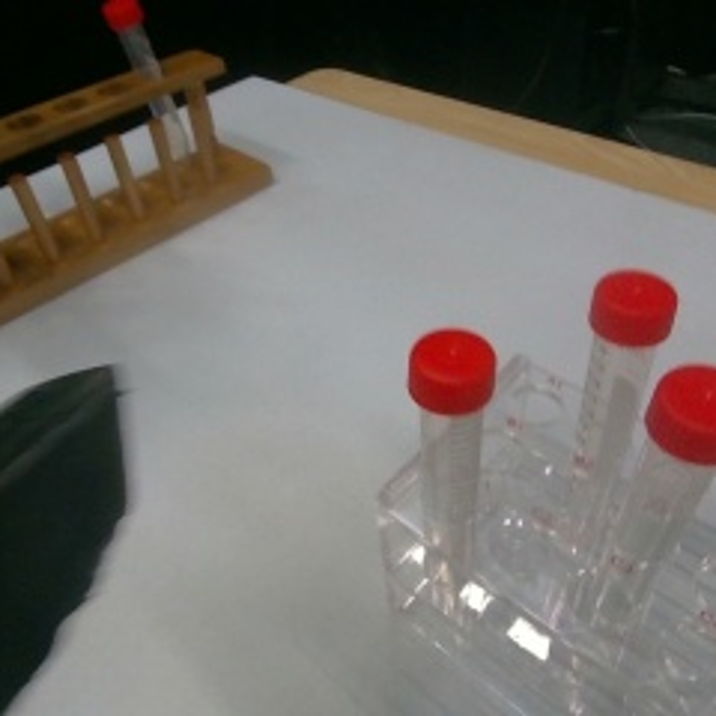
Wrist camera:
<question>Could a hand that only just wraps around the wooden tube rack at (25, 267) manage to wrap around the red cap at (451, 353)?</question>
<answer>Yes</answer>
<question>Which would need the smaller protective sleeve, the red cap at (451, 353) or the wooden tube rack at (25, 267)?</question>
<answer>The red cap</answer>
